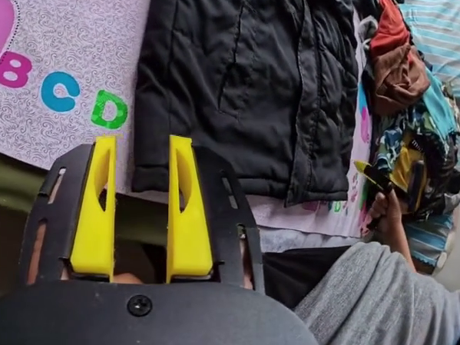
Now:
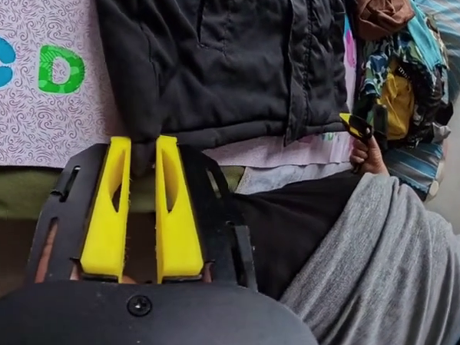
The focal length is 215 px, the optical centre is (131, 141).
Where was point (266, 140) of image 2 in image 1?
[270, 201]
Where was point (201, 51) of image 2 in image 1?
[218, 116]
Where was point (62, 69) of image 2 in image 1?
[111, 110]
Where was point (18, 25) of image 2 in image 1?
[85, 71]
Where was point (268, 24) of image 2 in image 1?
[279, 99]
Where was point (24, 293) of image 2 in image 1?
on the gripper
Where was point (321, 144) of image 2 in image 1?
[327, 214]
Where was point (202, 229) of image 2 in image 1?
moved
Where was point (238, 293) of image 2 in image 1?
on the gripper
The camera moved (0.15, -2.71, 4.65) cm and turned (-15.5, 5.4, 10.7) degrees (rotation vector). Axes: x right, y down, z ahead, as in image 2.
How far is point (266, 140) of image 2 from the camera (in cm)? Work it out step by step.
Match in image 1: (270, 201)
Lens distortion: too large to triangulate
Depth by eye ~ 27.9 cm
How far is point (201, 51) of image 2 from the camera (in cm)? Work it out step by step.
Match in image 1: (218, 116)
Lens distortion: too large to triangulate
Depth by eye ~ 18.5 cm
